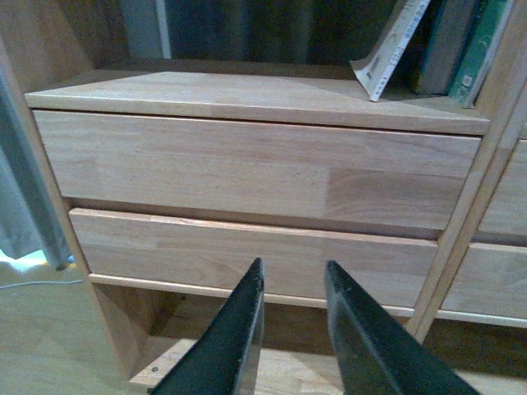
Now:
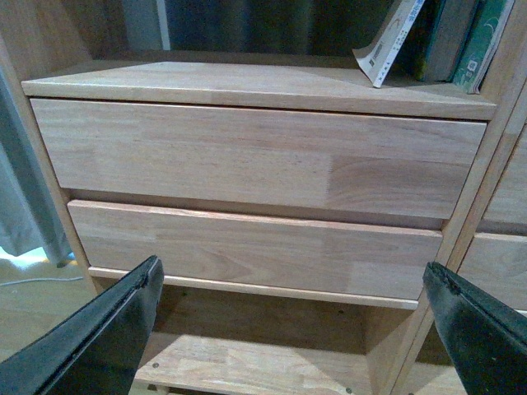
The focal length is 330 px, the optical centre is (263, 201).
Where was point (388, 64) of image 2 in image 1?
[385, 79]
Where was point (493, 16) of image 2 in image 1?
[487, 34]
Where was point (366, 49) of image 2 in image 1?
[363, 62]
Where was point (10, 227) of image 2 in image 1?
[10, 230]
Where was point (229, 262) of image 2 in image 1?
[228, 270]
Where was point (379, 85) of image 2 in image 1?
[376, 99]
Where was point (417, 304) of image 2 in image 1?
[413, 311]
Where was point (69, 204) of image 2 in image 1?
[70, 212]
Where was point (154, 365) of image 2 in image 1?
[153, 369]
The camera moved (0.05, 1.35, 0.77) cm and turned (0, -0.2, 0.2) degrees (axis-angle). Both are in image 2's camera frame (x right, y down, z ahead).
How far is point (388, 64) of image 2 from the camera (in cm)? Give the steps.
Match in image 1: (385, 79)
Lens distortion: small
With the camera's turn undone = (385, 79) rotated by (0, 0.2, -0.2) degrees = (386, 78)
Disparity in y = 78 - 64 = 14 px
Pixels from centre = 78 - 201 = -123 px
Depth = (focal length × move down - pixels from centre × move ahead) / disparity = (330 × 1.35 - (-123) × 0.77) / 14 = (445.5 - (-94.71)) / 14 = 540.21 / 14 = 38.6 cm
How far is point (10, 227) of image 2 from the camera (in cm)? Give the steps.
Match in image 1: (10, 230)
Lens distortion: small
With the camera's turn undone = (10, 230) rotated by (0, 0.2, -0.2) degrees = (12, 231)
Disparity in y = 231 - 227 = 4 px, too small to triangulate
Depth ≈ 113.8 cm
